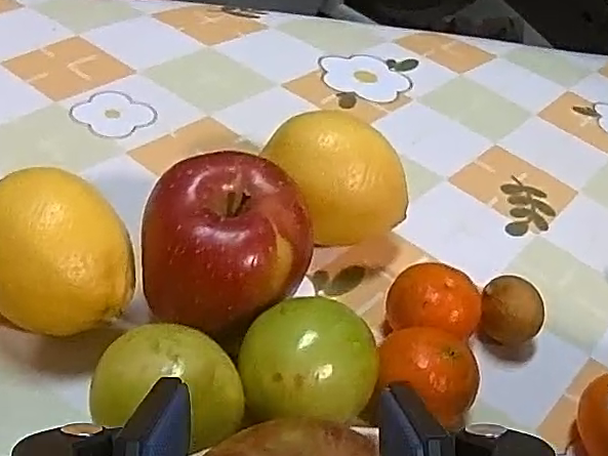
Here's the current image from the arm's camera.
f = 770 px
Down or up in the picture: which way must the green apple at column 138, row 358 go to end up at the red apple at column 224, row 223? Answer: up
which direction does the large lemon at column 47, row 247 need to be dragged to reach the red apple at column 224, row 223, right or left? Answer: right
Is the red apple at column 224, row 223 less than 110 millimetres in width? Reply YES or NO. Answer: YES
Which vertical direction in the frame gets the large lemon over to the green apple at column 138, row 358? Answer: down
